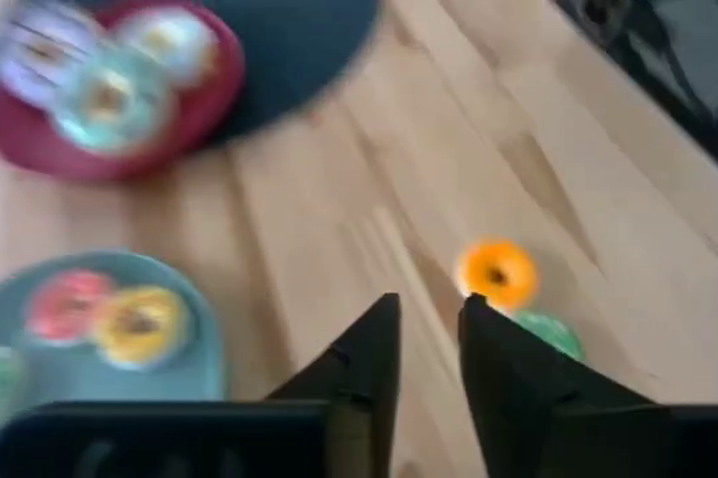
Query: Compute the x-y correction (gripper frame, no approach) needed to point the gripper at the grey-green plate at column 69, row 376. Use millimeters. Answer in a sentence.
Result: Aligning the claw with the grey-green plate at column 69, row 376 in the gripper's own frame takes 202 millimeters left and 104 millimeters down.
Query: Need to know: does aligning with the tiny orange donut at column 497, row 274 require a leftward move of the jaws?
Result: No.
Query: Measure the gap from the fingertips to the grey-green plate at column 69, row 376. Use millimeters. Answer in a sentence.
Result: Distance from the claw tips to the grey-green plate at column 69, row 376 is estimated at 253 millimeters.
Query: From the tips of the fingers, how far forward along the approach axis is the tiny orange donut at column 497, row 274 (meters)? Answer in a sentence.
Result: Projected onto the approach axis, the distance from the fingertips to the tiny orange donut at column 497, row 274 comes to 0.140 meters.
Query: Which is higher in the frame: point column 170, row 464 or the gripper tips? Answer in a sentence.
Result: In the frame, the gripper tips appear higher than point column 170, row 464.
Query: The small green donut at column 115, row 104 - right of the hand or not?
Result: No.
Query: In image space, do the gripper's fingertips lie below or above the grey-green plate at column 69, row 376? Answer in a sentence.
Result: In the picture, the gripper's fingertips are above the grey-green plate at column 69, row 376.
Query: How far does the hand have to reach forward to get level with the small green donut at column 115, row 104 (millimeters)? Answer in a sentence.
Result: For the fingertips to be even with the small green donut at column 115, row 104, the arm must advance 225 millimeters.
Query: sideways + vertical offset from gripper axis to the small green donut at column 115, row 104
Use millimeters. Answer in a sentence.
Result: To center the small green donut at column 115, row 104 on the tool axis, the gripper moves 213 millimeters left and 45 millimeters up.
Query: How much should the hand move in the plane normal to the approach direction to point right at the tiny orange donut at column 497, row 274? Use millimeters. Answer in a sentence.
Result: Aligning the claw with the tiny orange donut at column 497, row 274 in the tool frame takes 50 millimeters right and 50 millimeters down.
